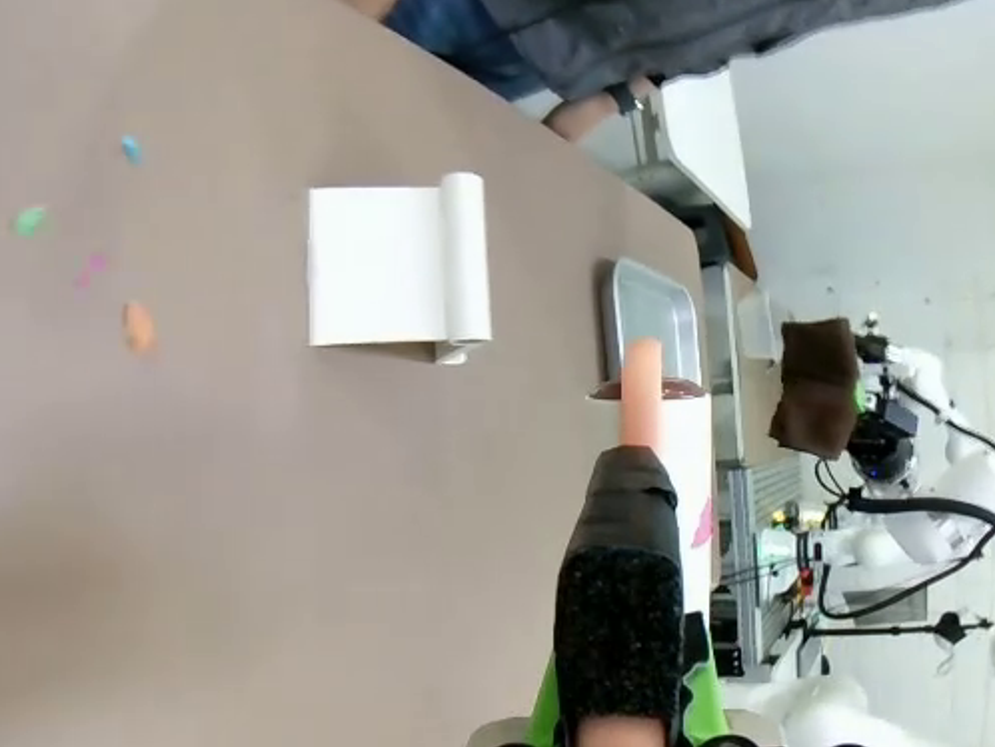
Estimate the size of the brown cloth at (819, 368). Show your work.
Physical span ≈ 14.2 cm
Opposite edges: (809, 452), (825, 321)
Apparent span = √((825 - 809)² + (452 - 321)²) = 132 px
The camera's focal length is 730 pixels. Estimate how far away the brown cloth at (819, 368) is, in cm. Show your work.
Distance from the camera = focal length × physical span / apparent span = 730 × 14.2 / 132 = 78.5 cm
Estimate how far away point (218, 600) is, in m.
0.352
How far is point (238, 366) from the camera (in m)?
0.376
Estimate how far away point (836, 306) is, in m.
3.679
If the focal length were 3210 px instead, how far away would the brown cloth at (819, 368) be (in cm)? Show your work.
Distance from the camera = focal length × physical span / apparent span = 3210 × 14.2 / 132 = 345.3 cm
